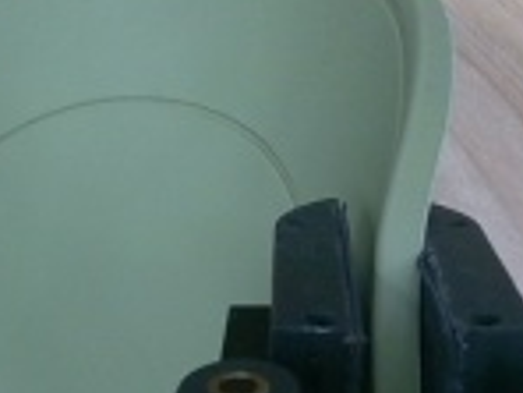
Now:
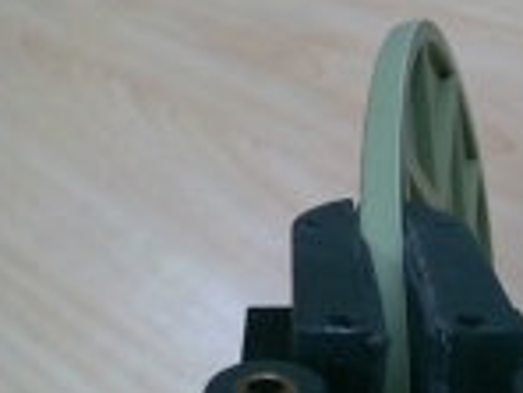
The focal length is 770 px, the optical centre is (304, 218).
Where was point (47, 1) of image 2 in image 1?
out of view
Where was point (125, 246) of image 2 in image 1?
out of view
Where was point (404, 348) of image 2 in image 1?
on the gripper
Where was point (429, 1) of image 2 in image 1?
out of view
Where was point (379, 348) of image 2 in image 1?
on the gripper
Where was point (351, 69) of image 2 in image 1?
out of view
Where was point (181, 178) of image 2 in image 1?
out of view
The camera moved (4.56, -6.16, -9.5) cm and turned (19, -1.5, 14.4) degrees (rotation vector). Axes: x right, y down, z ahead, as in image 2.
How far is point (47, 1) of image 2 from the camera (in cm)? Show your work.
In image 1: out of view, so can't triangulate
Estimated depth ~ 45.0 cm
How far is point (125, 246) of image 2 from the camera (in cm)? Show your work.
In image 1: out of view, so can't triangulate
Estimated depth ~ 32.9 cm
